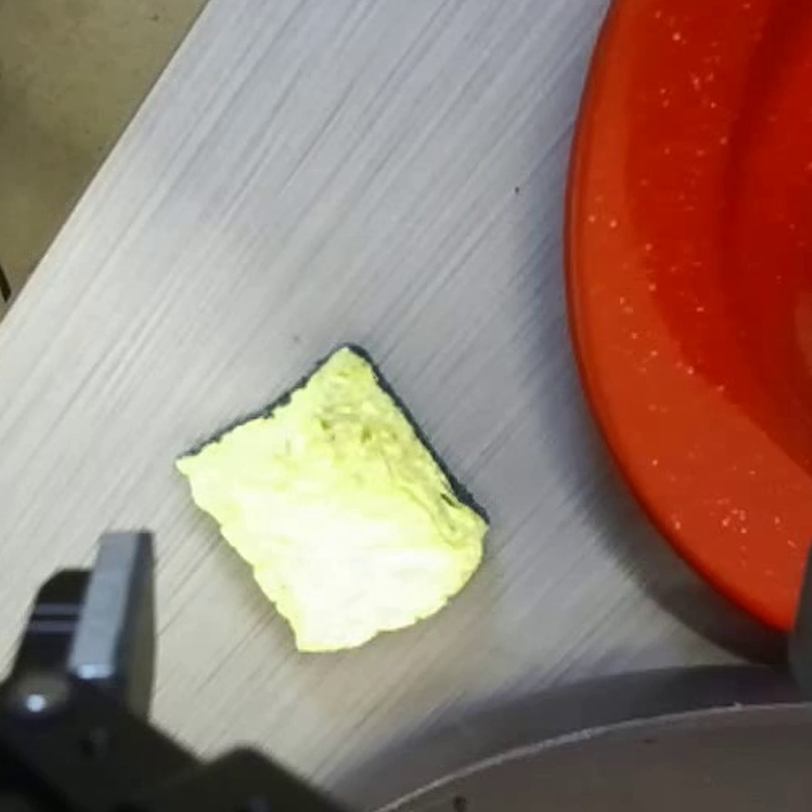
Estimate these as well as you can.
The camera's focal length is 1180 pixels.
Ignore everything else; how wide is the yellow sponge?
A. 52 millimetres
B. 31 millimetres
A
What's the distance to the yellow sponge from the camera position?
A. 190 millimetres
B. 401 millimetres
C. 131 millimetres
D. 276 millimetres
D
